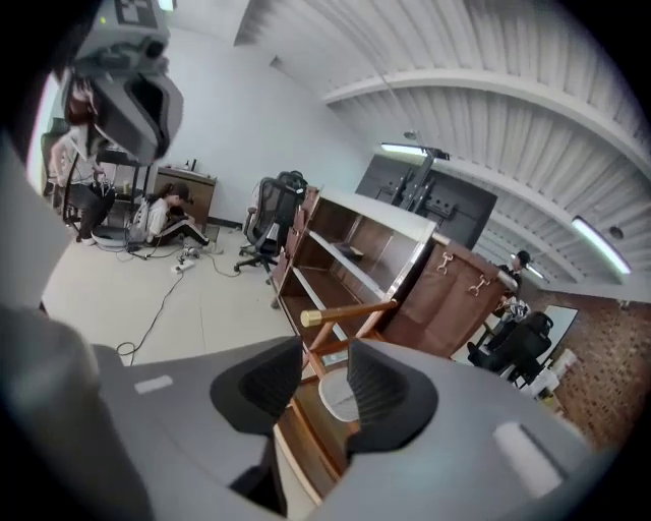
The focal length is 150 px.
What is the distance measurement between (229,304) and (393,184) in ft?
5.546

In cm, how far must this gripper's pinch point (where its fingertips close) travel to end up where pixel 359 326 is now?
80.9

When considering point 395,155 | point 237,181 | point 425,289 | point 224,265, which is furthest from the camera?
point 395,155

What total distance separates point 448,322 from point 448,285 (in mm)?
118

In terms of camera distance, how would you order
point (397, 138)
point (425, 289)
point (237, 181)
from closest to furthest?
point (425, 289), point (237, 181), point (397, 138)

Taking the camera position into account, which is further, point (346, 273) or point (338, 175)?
point (338, 175)

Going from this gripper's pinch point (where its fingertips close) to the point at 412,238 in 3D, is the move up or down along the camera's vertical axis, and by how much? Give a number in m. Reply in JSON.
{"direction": "up", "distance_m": 0.129}

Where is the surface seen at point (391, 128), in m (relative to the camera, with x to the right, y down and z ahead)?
(1.227, -2.505, 2.267)

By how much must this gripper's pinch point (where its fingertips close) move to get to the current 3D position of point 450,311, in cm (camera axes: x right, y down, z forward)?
(39.5, 10.9, 28.7)

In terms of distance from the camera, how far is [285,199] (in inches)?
53.63

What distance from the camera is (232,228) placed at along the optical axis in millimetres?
2358

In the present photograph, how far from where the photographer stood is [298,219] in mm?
1111

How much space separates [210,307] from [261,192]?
1038 millimetres

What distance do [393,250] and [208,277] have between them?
61.15 inches

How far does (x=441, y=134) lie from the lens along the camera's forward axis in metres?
1.715

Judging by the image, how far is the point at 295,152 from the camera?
2350mm

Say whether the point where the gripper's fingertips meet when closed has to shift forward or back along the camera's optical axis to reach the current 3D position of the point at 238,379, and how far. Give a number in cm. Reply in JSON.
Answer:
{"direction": "back", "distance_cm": 5.3}

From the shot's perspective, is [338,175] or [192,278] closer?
[192,278]

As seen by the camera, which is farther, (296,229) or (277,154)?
(277,154)

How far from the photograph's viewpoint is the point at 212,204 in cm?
198.8

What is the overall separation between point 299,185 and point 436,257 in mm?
1234

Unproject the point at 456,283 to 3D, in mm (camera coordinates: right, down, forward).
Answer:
(396, 71, 386)

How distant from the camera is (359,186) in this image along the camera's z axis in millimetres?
1494

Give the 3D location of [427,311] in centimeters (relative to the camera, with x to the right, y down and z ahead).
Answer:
(34.1, 17.4, 45.0)

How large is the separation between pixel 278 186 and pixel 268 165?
55.82 inches

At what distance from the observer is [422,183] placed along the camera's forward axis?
1017 millimetres

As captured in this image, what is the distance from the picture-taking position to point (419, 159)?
2634 mm
